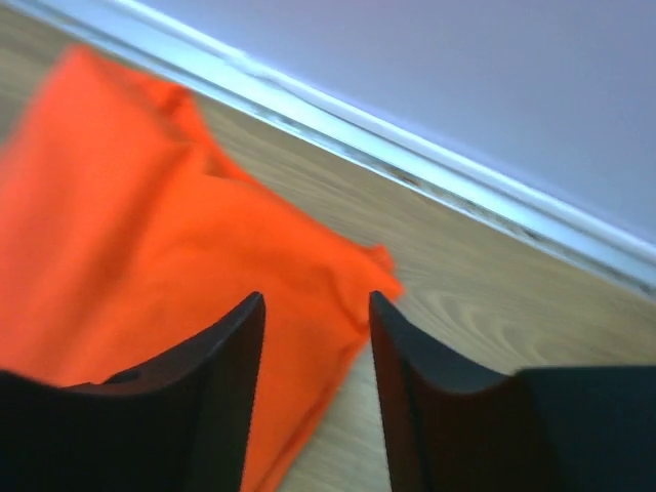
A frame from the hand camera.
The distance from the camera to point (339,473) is 224 mm.
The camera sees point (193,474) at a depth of 75 mm.
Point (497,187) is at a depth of 290 mm.
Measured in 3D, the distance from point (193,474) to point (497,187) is 274 mm.
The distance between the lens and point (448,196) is 288 mm.
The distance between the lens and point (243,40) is 287 mm.
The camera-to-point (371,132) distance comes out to 298 mm.
